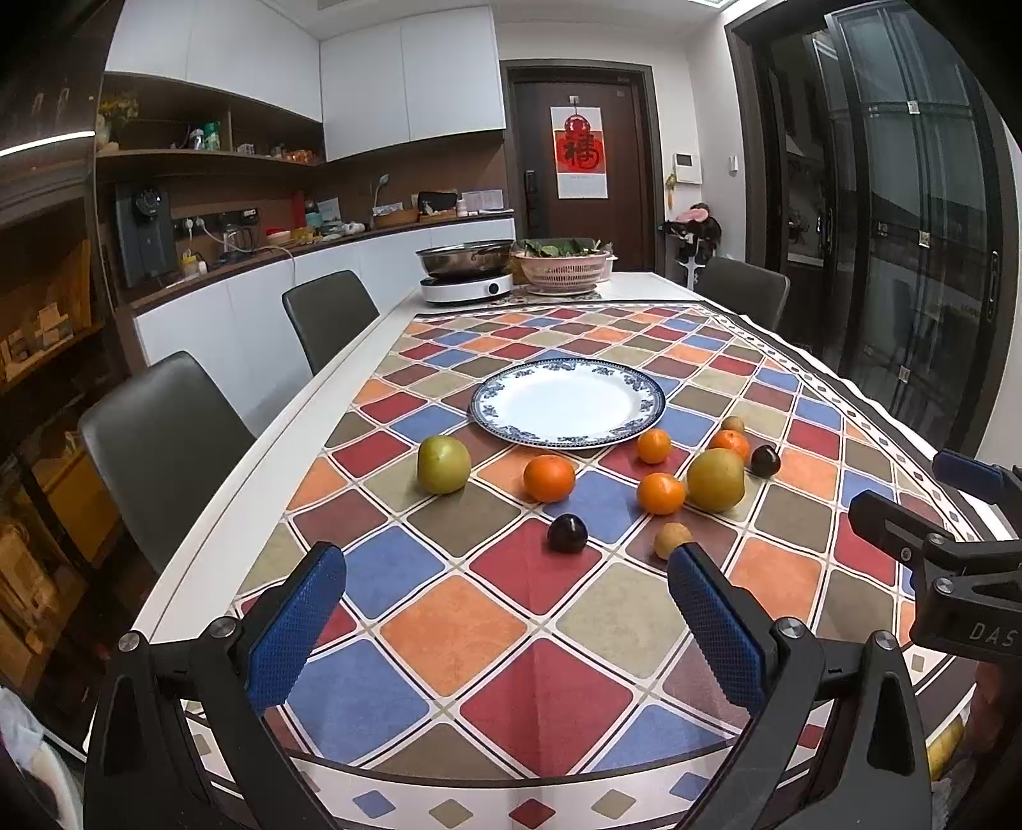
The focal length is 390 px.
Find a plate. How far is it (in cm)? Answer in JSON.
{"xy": [559, 401], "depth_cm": 44.4}
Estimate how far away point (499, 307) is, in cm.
89.3
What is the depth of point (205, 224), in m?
1.09
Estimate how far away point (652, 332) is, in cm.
65.6
